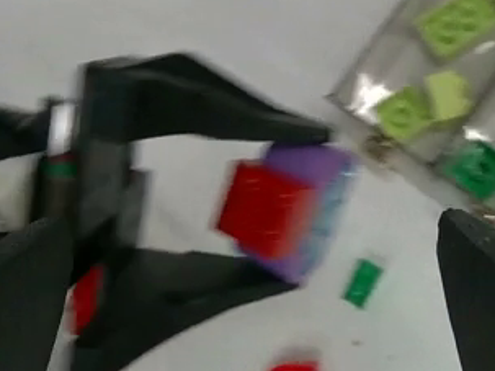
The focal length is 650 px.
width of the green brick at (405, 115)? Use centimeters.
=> Probably around 3.4 centimeters.
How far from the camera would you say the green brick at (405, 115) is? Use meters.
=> Somewhere near 0.440 meters.
